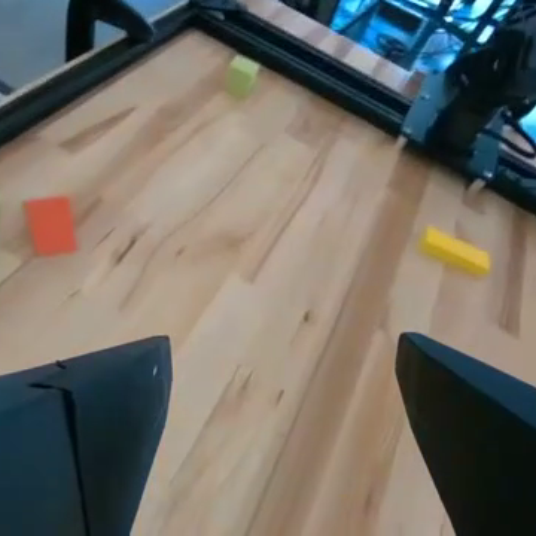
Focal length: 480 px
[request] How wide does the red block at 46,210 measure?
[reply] 3.2cm
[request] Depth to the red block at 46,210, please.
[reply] 38.0cm
